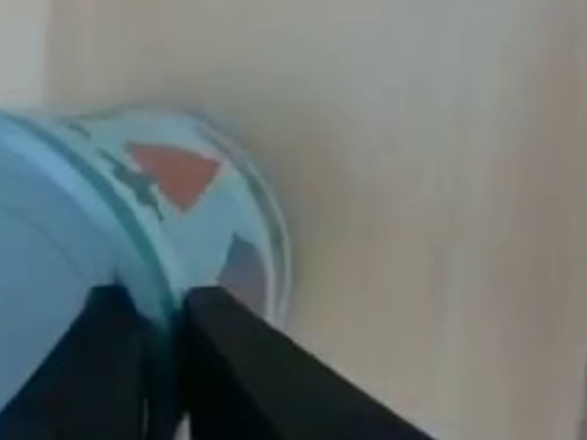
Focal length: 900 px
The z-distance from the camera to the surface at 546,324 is 0.174 meters.
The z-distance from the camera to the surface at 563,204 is 0.171 meters.
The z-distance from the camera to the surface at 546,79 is 0.168 meters.
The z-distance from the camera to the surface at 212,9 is 0.178 meters.
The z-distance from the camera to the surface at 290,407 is 0.076 meters.
